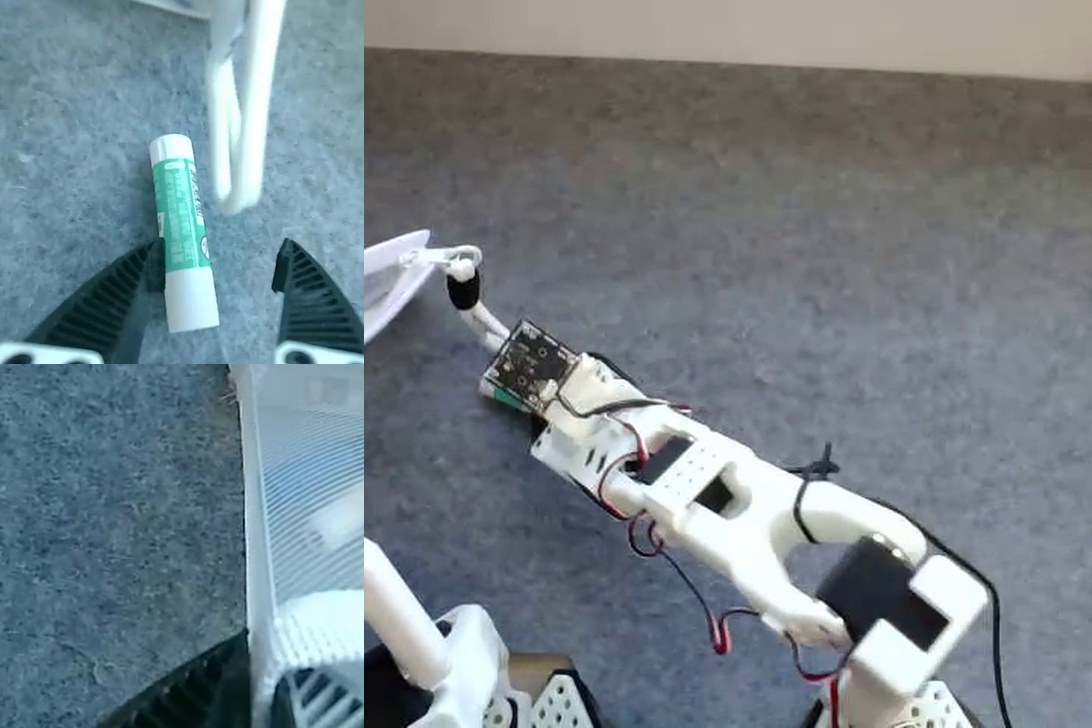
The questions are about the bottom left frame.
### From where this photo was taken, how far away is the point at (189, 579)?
11.7 in

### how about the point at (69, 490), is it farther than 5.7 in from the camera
yep

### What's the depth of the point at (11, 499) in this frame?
11.8 in

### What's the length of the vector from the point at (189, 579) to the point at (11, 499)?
3.0 in

